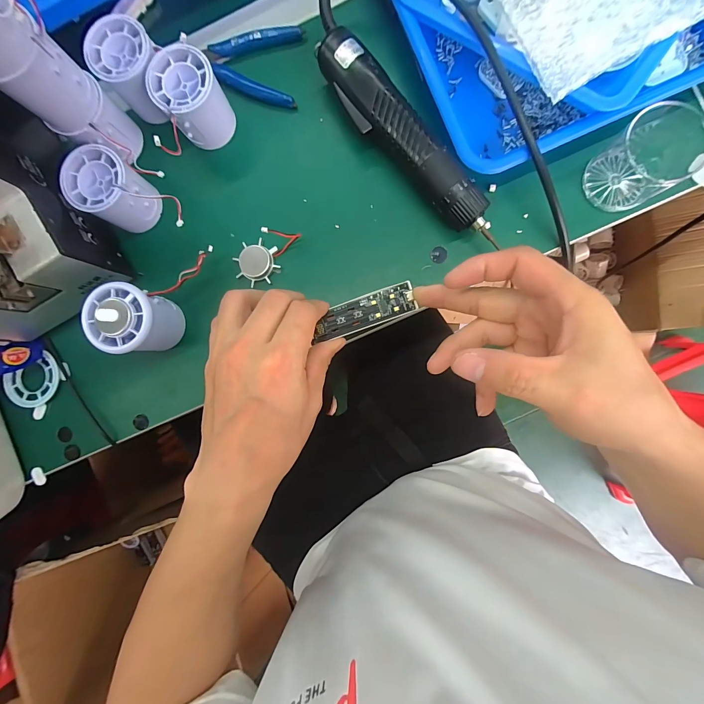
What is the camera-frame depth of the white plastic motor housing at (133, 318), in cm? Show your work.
Edge pixels: (80, 318), (185, 318)
True size across the view ≈ 9.1 cm
Size in the image = 185 - 80 = 105 px
Focal length ≈ 320 px
Depth = focal length * true size / size in the image = 320 * 9.1 / 105 = 27.7 cm
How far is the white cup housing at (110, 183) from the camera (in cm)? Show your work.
Edge pixels: (61, 166), (163, 209)
True size across the view ≈ 9.9 cm
Size in the image = sqrt((163 - 61)^2 + (209 - 166)^2) = 111 px
Depth = focal length * true size / size in the image = 320 * 9.9 / 111 = 28.5 cm
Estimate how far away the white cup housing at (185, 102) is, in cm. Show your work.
Edge pixels: (166, 46), (217, 149)
True size across the view ≈ 10.3 cm
Size in the image = sqrt((217 - 166)^2 + (149 - 46)^2) = 115 px
Depth = focal length * true size / size in the image = 320 * 10.3 / 115 = 28.7 cm
